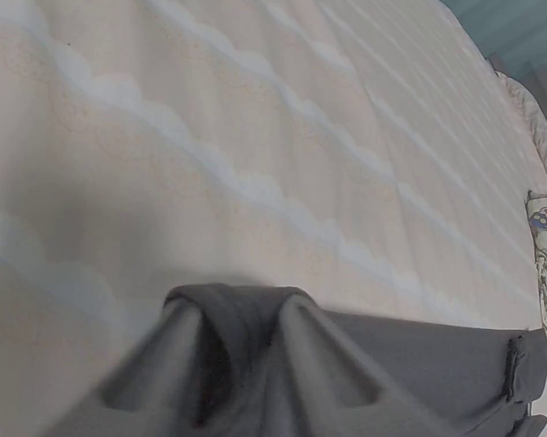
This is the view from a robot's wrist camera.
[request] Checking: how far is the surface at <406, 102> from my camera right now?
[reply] The depth is 308 millimetres.
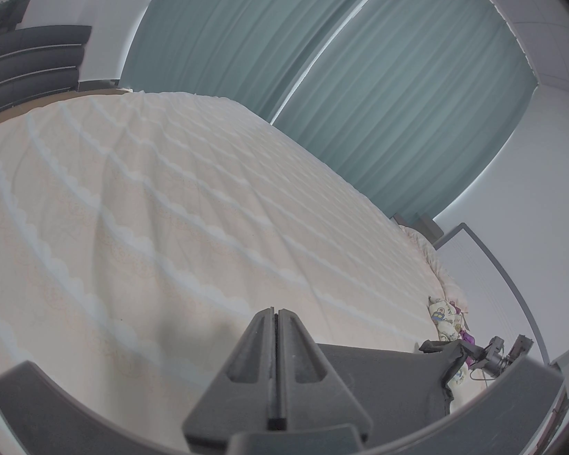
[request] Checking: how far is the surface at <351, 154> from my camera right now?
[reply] The depth is 1365 millimetres.
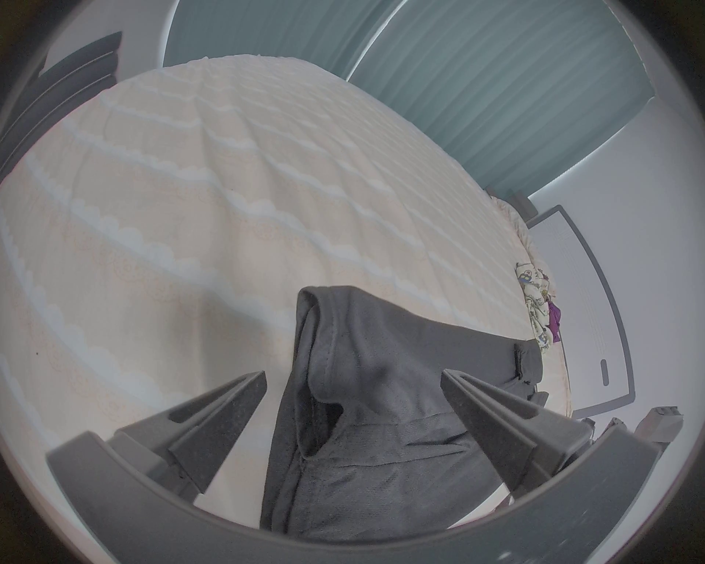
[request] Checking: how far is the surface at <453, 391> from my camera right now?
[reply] The depth is 78 millimetres.
